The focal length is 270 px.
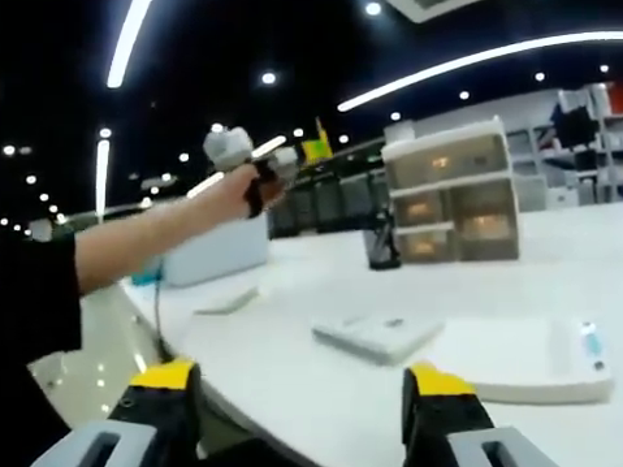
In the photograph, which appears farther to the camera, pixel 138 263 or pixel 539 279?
pixel 138 263

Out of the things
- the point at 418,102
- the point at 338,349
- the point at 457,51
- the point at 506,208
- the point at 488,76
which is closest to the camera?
the point at 338,349

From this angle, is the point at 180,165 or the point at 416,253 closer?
the point at 416,253

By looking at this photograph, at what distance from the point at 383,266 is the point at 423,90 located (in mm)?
4900

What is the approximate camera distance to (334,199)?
5.583 metres

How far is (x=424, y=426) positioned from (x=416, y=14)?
2728 mm

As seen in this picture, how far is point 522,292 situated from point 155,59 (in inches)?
129.37

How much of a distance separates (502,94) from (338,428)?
18.549ft

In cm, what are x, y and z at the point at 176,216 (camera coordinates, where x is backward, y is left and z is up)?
(-37.4, 20.0, 2.6)

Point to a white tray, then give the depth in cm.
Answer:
[519,362], 12.7 cm

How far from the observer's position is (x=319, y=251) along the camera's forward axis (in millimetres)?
997

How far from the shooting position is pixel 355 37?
2550mm

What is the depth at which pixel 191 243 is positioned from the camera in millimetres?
746

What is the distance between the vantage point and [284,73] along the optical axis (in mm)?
3167

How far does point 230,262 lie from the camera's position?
836 millimetres

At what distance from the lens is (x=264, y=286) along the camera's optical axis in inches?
22.92

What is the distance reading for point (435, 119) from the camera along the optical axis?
4853 mm

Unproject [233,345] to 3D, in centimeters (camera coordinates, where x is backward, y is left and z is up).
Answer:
(-29.6, 9.1, -13.1)

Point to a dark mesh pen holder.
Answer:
(381,241)
